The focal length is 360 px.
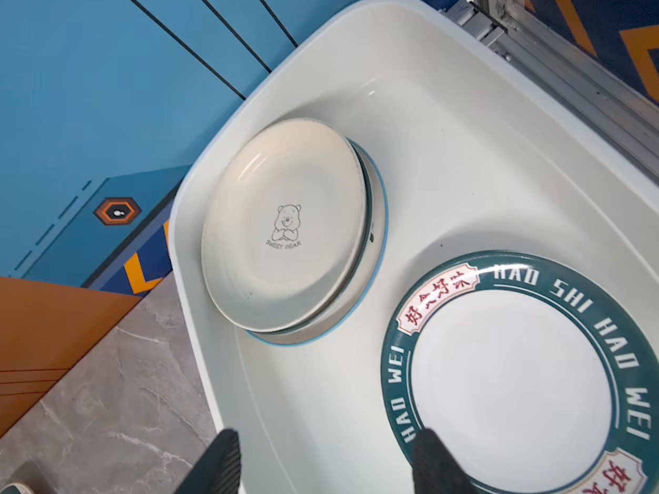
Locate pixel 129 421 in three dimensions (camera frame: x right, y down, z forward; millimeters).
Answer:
(-267, 219, 472)

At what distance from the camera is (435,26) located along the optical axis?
27.5cm

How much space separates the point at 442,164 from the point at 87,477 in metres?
0.596

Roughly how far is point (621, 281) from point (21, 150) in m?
0.489

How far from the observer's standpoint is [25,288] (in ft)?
1.381

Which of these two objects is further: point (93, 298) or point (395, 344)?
point (93, 298)

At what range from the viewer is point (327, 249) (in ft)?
1.118

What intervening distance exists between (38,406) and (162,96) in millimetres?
559

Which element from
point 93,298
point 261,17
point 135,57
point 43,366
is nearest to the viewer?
point 135,57

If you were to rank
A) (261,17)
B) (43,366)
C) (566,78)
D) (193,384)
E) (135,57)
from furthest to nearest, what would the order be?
(43,366)
(193,384)
(566,78)
(261,17)
(135,57)

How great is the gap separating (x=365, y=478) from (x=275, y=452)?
3.23 inches

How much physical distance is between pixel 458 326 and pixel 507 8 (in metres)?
0.330

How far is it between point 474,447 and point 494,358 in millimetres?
67

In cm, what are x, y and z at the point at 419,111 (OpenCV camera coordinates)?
(9.2, -13.0, 36.4)

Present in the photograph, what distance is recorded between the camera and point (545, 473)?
250 millimetres

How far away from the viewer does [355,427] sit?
33.0 centimetres

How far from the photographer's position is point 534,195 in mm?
295

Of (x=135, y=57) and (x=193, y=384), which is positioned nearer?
(x=135, y=57)

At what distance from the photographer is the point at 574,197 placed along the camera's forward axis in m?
0.254

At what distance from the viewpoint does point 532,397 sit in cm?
27.2

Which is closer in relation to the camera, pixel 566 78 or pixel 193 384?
pixel 566 78

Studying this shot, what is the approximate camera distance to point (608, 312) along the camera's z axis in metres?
0.241

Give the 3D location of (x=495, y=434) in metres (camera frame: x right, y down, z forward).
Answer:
(0.128, 0.136, 0.278)
